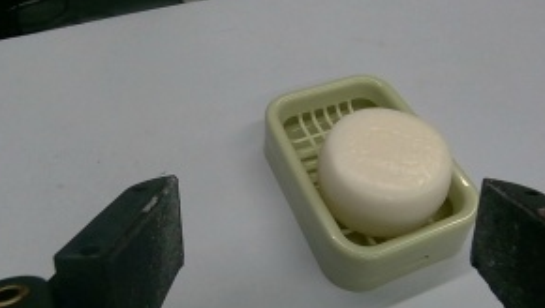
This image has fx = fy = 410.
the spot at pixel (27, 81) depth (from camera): 308 millimetres
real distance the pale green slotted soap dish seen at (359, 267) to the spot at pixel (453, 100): 166 millimetres
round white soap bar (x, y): (384, 171)
